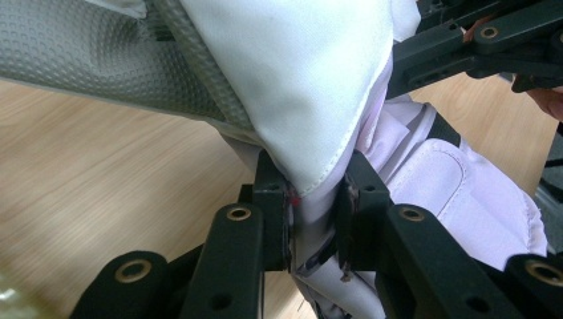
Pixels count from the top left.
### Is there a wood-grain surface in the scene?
Yes, a light one.

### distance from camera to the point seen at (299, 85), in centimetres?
Looks like 7.2cm.

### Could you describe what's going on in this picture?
Black gripper jaws close around a pale, stitched item with smooth fabric and a grey textured section. It lies over a light wood-grain surface. Another black jointed gripper reaches in from the upper right, with part of a person's hand visible at the right edge.

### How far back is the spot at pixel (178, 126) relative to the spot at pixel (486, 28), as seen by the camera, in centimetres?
14.7cm.

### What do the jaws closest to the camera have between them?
A fold of pale, stitched fabric.

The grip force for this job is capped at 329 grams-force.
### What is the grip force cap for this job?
The grip force is capped at 329 grams-force.

